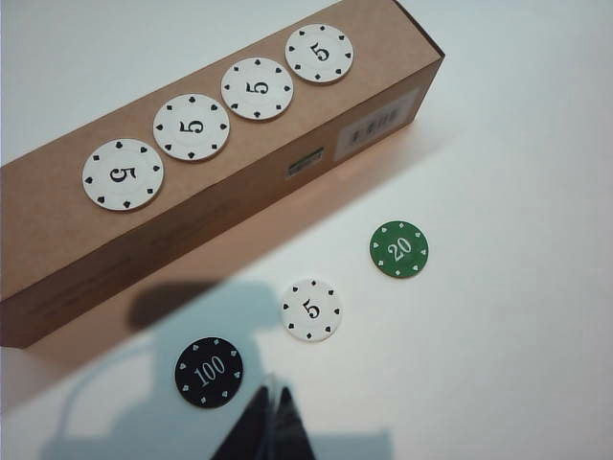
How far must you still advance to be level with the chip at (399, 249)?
That'd be 0.181 m.

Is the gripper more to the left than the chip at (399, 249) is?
yep

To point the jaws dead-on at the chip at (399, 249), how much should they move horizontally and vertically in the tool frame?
Go 0.064 m to the right and 0.070 m down.

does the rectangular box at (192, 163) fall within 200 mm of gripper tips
yep

